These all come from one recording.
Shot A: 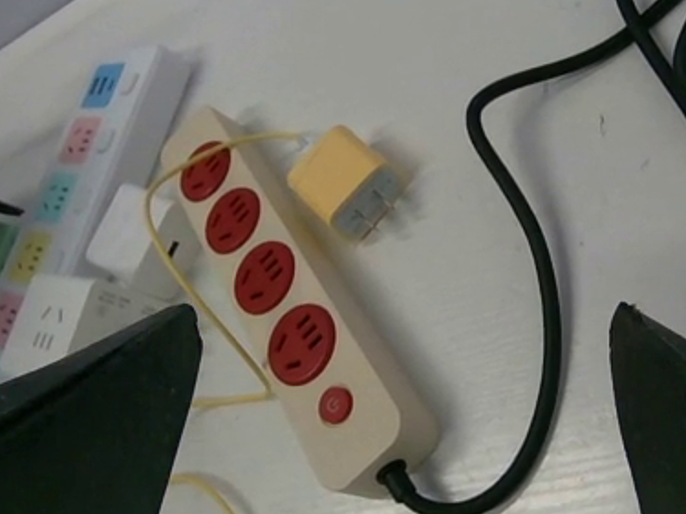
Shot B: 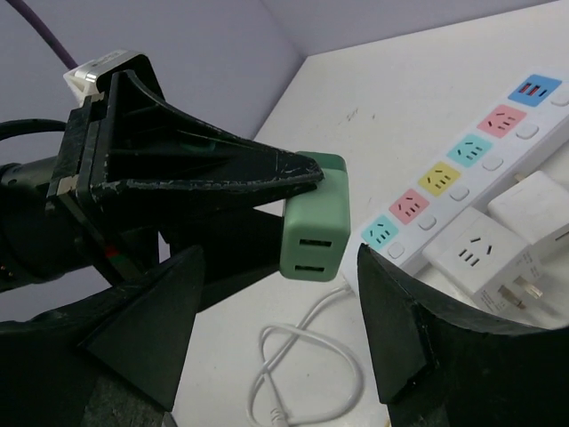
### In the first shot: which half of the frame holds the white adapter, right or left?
left

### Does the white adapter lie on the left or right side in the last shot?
right

